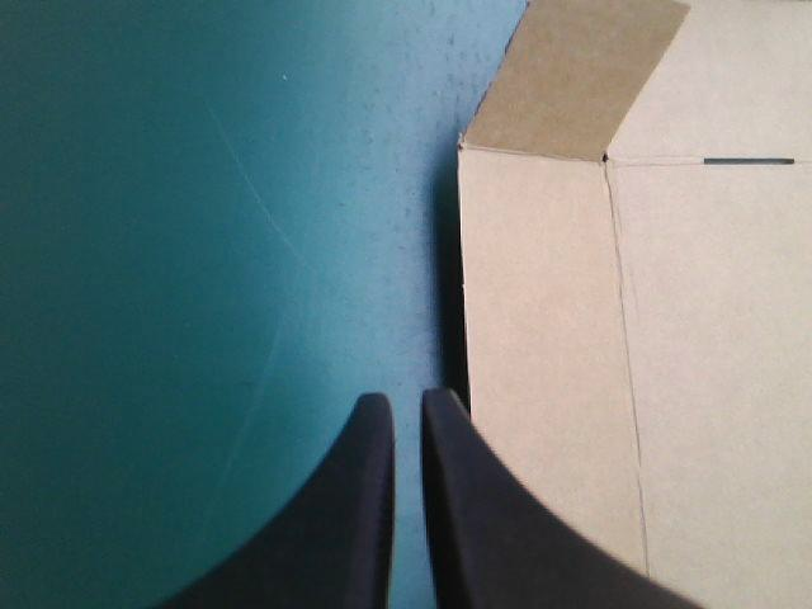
Input: how far left right up down to get on the box at (636, 146)
Answer in centimetres.
Output: The end effector points straight at the box at (636, 146) after shifting 13.5 centimeters right and 1.2 centimeters up.
Input: Advance the TCP 60 centimeters along its approach direction: would it remain short of the box at (636, 146)?
Output: Nope
